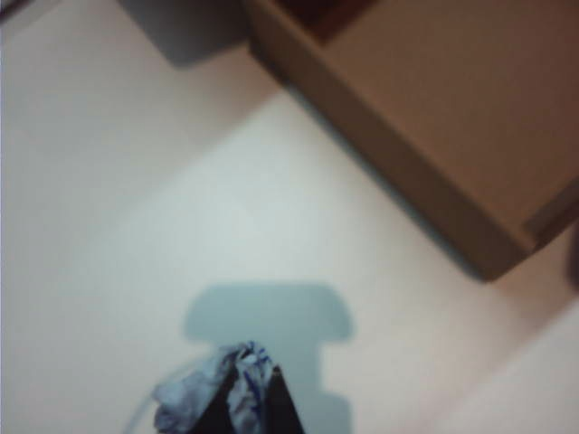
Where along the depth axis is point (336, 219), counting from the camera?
About 0.23 metres.

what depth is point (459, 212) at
About 0.17 metres.

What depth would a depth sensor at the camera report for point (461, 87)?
About 0.23 metres.

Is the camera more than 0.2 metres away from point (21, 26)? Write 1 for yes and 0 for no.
1

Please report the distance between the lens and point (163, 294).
About 0.23 metres.

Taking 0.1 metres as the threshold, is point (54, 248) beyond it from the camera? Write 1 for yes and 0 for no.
1

